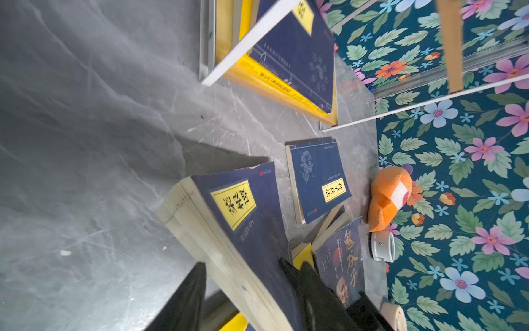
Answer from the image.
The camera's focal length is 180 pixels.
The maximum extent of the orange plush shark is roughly 16.4cm.
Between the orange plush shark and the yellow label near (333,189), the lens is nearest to the yellow label.
